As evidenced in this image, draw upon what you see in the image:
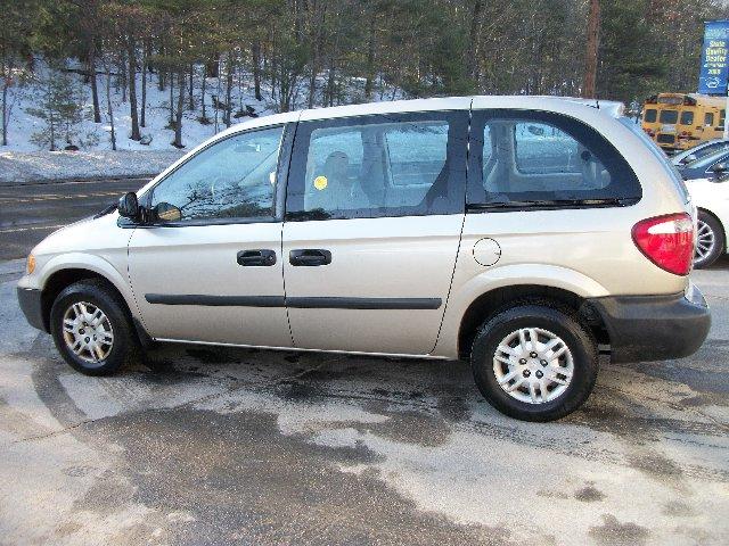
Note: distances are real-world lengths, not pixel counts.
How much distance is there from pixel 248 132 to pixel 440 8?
35.1 meters

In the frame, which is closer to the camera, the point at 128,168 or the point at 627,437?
the point at 627,437

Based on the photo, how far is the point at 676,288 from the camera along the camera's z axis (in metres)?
3.63

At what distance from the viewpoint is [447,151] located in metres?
3.91

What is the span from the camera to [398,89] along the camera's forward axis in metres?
39.0

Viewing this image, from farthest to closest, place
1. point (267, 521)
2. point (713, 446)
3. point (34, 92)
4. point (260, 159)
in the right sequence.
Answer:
point (34, 92), point (260, 159), point (713, 446), point (267, 521)

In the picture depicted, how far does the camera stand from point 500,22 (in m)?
43.8

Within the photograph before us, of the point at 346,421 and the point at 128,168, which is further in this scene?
the point at 128,168

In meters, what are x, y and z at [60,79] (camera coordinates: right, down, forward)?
(-12.75, -8.16, 29.30)

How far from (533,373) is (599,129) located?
1364 mm

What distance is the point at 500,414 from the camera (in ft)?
13.3

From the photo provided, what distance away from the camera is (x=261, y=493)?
10.6 ft

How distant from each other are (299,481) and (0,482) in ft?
4.71

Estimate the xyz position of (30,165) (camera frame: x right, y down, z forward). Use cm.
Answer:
(-1040, -335, 2170)

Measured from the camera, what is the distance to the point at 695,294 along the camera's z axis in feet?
13.0

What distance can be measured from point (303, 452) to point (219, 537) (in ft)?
2.70

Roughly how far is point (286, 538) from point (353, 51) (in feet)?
119

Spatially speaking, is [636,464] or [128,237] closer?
[636,464]

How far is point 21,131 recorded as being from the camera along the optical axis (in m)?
31.4

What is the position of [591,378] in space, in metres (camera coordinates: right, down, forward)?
(1.22, 0.57, 3.75)

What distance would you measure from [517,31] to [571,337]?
47.1 meters

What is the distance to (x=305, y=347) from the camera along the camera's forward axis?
4.32 m

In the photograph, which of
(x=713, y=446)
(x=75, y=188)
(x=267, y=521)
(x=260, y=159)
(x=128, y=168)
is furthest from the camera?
(x=128, y=168)
